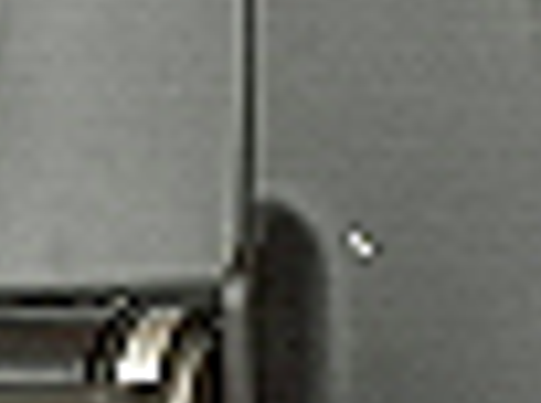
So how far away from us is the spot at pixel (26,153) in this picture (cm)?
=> 51.9
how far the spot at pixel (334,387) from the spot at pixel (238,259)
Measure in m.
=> 0.068
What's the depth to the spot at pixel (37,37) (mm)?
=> 538
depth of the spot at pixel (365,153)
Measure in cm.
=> 43.3
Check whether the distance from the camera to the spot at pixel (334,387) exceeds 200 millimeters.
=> yep
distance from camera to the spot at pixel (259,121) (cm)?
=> 44.8
